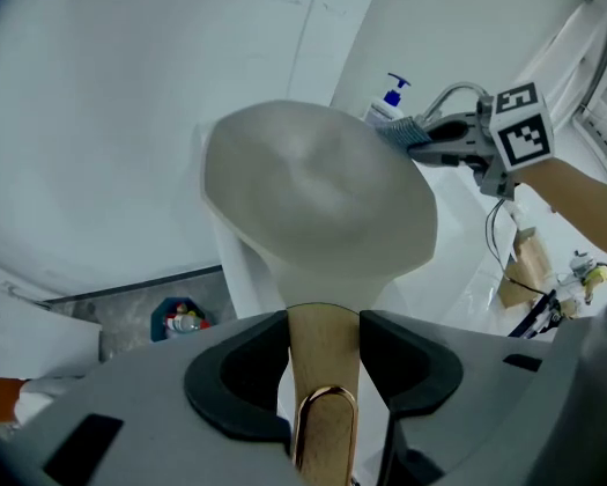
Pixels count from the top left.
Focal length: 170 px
1. Which is farther out, the point at (x=465, y=178) or the point at (x=313, y=80)? Answer in JSON.
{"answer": "point at (x=465, y=178)"}
2. At what distance from the camera does the point at (x=416, y=145) appear? Answer in inches. Answer in JSON.
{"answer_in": 7.8}
3. How far off is the point at (x=175, y=258) from the point at (x=465, y=178)? Answer in inches. Answer in JSON.
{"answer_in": 48.5}
4. The point at (x=437, y=189) and the point at (x=175, y=258): which is further from the camera? Answer in JSON.
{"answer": "point at (x=175, y=258)"}
5. Depth estimate for the point at (x=374, y=116), please. Answer in inches. Answer in JSON.
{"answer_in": 11.1}
6. Need depth of the point at (x=399, y=113) from the camera. Answer in inches. Answer in JSON.
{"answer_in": 10.1}
